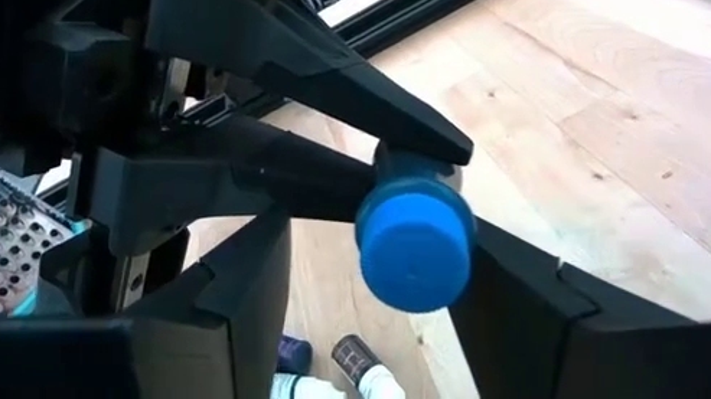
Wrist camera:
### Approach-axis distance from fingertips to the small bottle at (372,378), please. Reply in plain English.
Roughly 74 mm ahead of the tips.

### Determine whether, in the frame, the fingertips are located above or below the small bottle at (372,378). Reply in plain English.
In the frame, the fingertips are above the small bottle at (372,378).

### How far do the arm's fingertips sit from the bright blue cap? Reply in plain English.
Something like 42 mm.

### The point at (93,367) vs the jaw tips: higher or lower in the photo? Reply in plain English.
The point at (93,367) is lower in the photo.

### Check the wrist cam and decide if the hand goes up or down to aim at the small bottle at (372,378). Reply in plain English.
Down, in its own frame.

